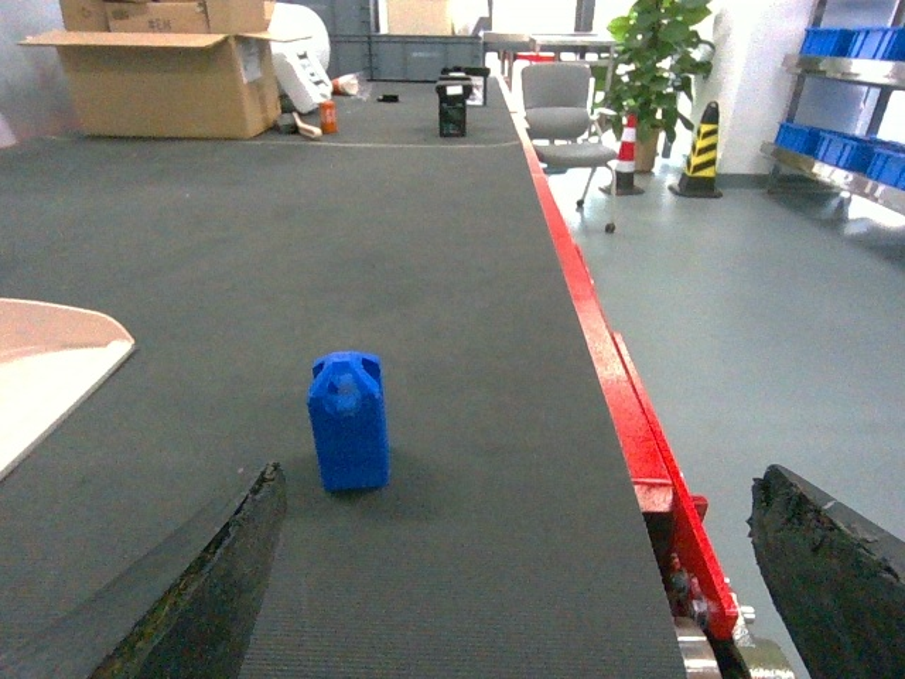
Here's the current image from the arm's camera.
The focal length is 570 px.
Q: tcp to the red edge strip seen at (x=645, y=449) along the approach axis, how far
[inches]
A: 10.9 in
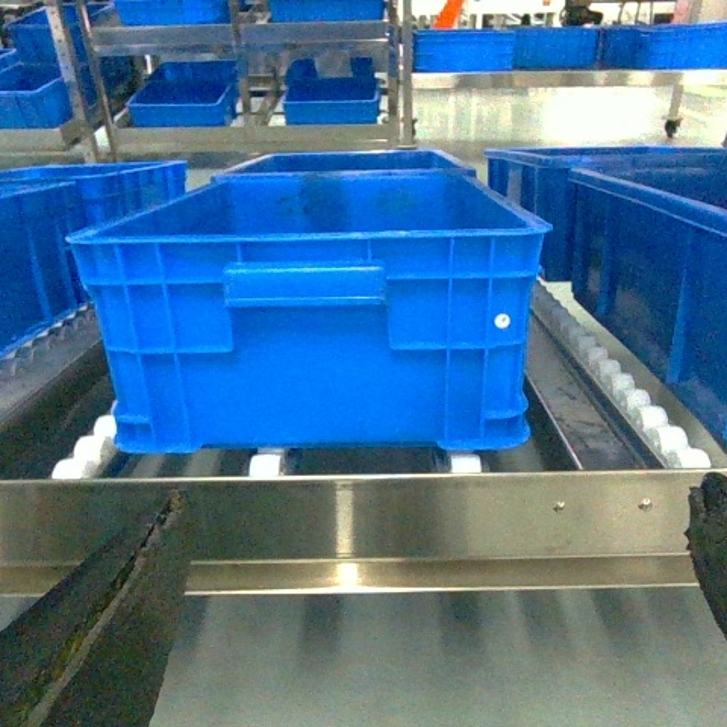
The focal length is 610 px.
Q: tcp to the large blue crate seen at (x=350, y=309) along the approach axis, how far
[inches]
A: 11.7 in
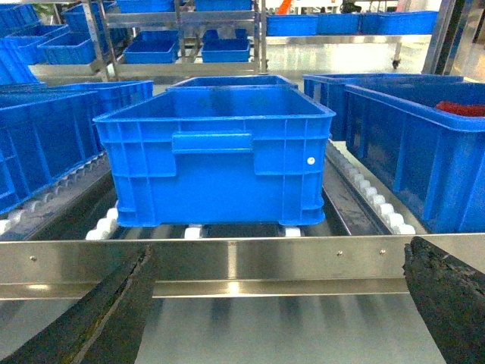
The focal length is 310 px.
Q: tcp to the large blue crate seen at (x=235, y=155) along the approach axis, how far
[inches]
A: 11.7 in
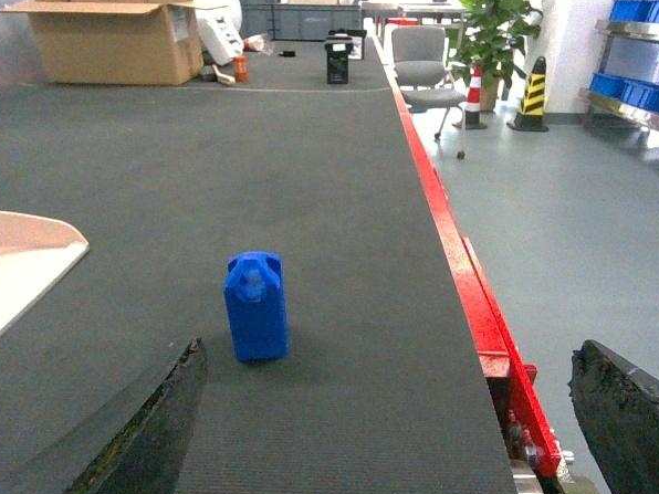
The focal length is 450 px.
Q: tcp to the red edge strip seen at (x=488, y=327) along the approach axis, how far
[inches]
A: 10.8 in
